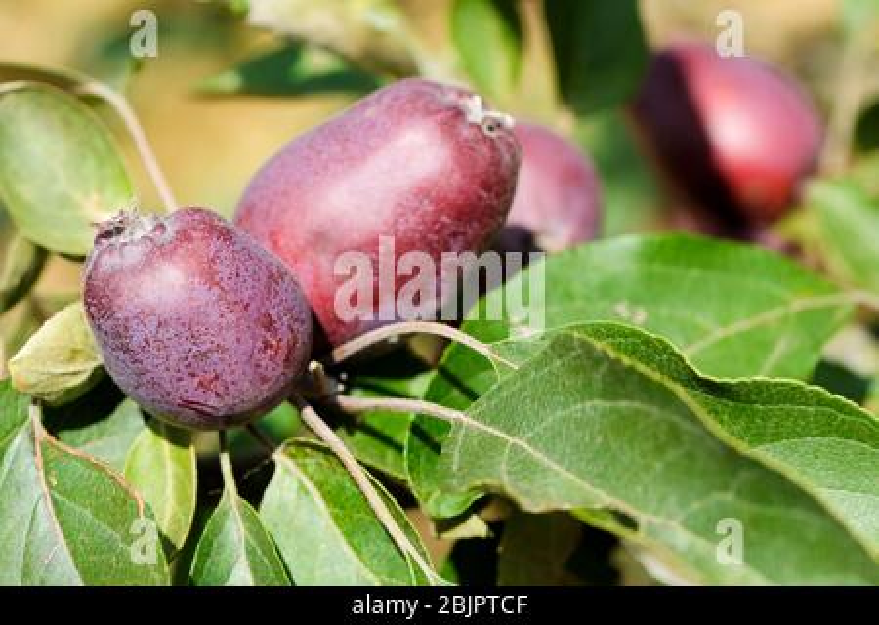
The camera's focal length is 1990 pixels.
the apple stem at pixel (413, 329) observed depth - 269 mm
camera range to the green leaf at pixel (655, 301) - 317 mm
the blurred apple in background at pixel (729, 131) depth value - 391 mm
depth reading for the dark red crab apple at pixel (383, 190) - 267 mm
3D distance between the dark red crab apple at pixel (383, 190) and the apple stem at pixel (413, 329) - 19 mm
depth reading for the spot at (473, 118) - 272 mm
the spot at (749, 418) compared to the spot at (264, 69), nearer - The spot at (749, 418)
